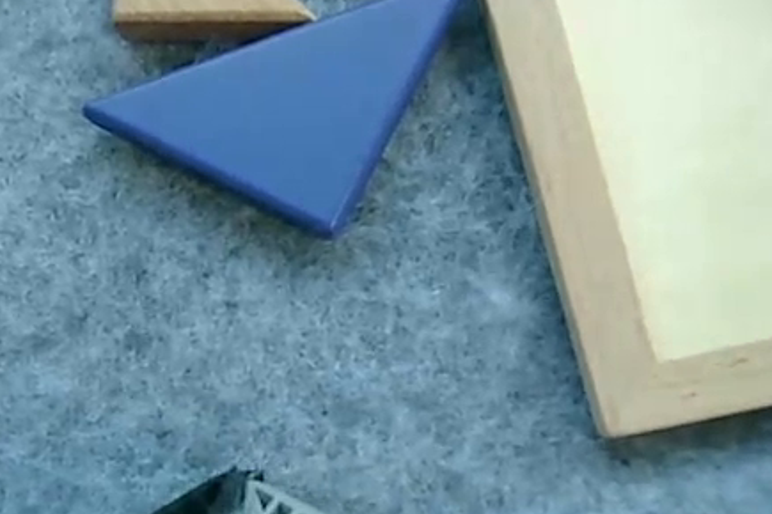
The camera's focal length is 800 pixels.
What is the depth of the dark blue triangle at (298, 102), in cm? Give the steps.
Physical size ≈ 3.3 cm
Edges: (273, 34), (344, 225)
Size in pixels = √((344 - 273)² + (225 - 34)²) = 204 px
Depth = focal length · physical size / size in pixels = 800 · 3.3 / 204 = 12.9 cm
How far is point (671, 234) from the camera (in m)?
0.125
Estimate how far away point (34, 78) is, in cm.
14.2
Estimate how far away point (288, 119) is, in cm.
12.7
